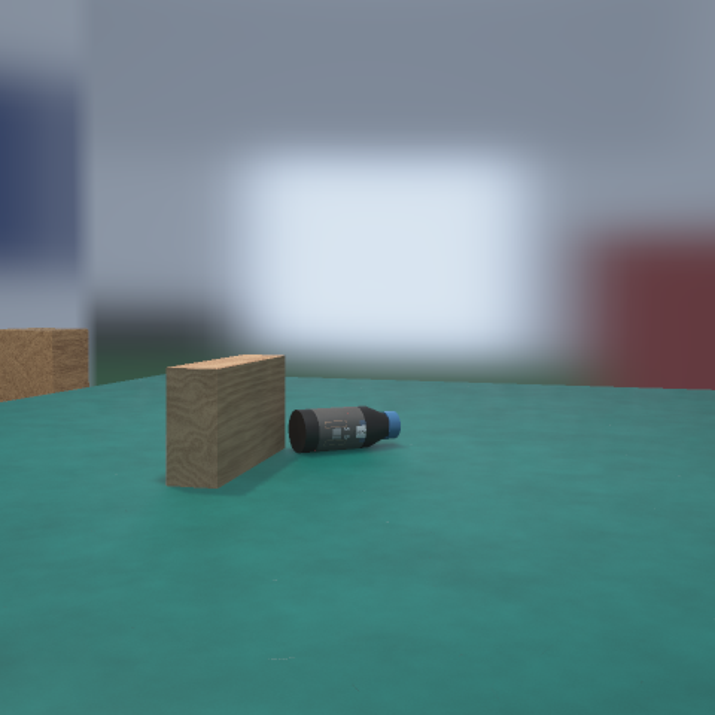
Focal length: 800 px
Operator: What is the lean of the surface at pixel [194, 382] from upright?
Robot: 0 degrees
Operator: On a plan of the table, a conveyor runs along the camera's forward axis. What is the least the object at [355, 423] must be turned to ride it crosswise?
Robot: 28 degrees
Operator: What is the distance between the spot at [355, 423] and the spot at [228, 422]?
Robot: 18.2 cm
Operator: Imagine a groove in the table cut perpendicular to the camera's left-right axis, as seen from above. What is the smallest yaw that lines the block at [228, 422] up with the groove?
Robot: 11 degrees
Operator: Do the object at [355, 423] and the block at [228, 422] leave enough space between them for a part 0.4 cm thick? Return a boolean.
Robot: true
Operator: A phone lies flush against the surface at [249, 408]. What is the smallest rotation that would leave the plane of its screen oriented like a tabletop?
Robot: 90 degrees
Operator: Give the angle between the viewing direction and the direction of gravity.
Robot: 86 degrees
